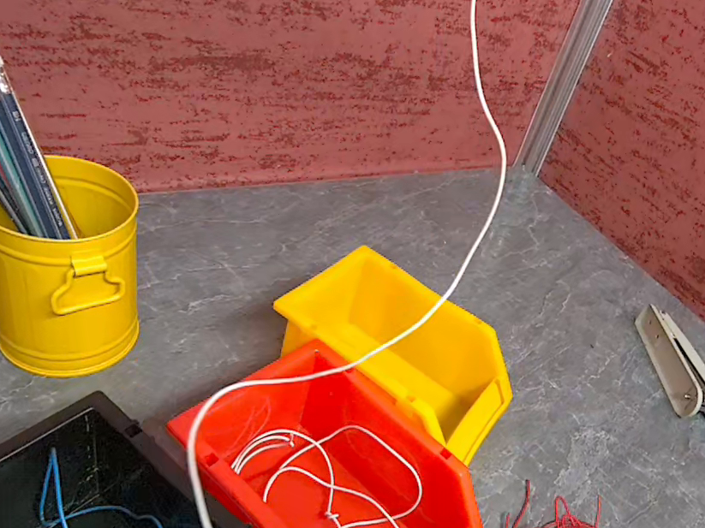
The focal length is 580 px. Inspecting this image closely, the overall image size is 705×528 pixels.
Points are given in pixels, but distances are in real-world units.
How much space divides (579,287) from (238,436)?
493 mm

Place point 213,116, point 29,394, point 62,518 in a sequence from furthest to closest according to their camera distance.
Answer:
point 213,116 > point 29,394 > point 62,518

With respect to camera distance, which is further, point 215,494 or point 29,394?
point 29,394

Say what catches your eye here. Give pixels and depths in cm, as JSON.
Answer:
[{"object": "desk", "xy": [696, 480], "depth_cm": 49.8}]

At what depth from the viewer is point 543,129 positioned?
95.5 cm

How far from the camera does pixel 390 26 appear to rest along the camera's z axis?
715 mm

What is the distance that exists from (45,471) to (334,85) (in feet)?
1.69

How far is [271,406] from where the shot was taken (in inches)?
16.03

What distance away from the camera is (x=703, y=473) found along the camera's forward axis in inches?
19.98

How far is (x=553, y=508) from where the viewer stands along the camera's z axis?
44.5cm

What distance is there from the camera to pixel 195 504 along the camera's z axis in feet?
1.02

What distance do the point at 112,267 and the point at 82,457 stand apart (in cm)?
12.0

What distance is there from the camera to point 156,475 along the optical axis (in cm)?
32.5

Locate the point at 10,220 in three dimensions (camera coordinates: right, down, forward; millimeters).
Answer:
(-219, -24, 426)

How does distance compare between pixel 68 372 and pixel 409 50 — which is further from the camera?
pixel 409 50

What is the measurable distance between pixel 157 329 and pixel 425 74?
47.8 centimetres

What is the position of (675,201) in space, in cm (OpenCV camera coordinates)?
(47.6, -8.6, 79.2)

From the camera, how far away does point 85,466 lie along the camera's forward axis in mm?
361
